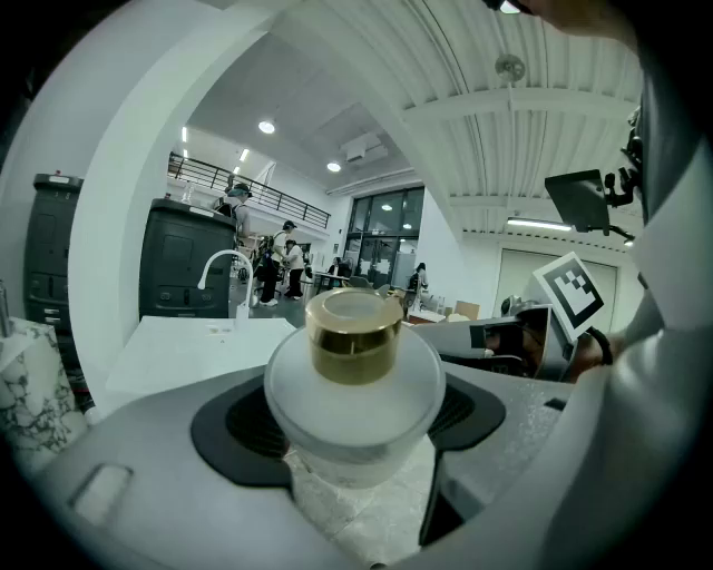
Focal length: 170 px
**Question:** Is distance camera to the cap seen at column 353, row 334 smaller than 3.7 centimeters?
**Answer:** no

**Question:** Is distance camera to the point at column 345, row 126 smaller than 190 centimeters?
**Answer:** no

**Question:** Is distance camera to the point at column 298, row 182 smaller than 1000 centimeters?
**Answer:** yes

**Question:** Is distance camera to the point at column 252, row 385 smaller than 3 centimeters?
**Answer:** no

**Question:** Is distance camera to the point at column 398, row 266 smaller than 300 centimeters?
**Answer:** no

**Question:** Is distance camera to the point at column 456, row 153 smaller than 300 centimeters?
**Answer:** yes

